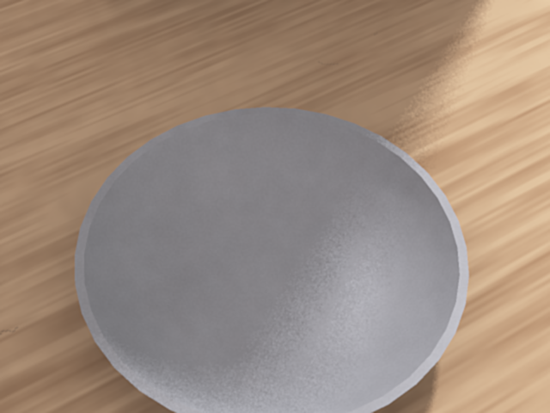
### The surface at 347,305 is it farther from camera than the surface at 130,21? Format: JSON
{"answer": false}

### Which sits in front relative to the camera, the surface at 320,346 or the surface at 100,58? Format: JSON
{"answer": "surface at 320,346"}

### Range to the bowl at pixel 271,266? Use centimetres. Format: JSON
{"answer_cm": 34.9}

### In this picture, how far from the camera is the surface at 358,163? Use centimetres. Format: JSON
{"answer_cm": 36.3}

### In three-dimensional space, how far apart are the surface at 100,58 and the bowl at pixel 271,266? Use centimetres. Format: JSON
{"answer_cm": 12.5}

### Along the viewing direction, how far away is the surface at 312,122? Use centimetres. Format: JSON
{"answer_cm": 36.5}

